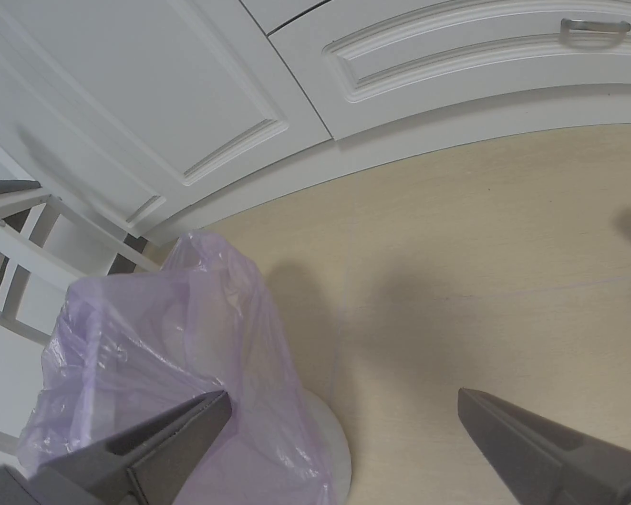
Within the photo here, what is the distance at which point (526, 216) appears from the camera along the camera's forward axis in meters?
0.231

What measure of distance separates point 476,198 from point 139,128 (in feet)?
1.932

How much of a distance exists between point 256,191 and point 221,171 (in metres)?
0.088

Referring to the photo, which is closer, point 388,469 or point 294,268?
point 388,469

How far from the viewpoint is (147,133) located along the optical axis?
413 millimetres

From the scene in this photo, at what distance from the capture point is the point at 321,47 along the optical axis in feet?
0.858

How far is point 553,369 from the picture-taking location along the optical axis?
5.75 inches

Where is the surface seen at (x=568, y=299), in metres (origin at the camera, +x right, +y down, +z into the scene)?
(0.246, 0.042, 0.165)

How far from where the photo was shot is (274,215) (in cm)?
51.3

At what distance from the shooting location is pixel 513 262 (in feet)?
0.712

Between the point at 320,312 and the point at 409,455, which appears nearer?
the point at 409,455

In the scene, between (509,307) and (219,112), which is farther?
(219,112)

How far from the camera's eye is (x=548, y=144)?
0.837ft

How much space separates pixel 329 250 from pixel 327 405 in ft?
0.705

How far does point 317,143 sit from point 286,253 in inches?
7.48

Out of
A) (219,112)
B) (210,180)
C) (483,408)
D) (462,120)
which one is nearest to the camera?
(483,408)

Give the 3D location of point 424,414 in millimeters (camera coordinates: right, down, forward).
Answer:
(102, 153, 192)

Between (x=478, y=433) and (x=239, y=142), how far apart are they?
1.578 feet

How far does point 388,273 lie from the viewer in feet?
0.977

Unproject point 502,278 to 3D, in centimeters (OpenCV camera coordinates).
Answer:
(19.7, 2.5, 21.7)

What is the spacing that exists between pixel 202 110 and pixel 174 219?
15.85 inches

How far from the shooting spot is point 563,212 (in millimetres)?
206

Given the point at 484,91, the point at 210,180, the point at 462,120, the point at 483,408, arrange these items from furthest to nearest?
the point at 210,180 > the point at 462,120 > the point at 484,91 > the point at 483,408
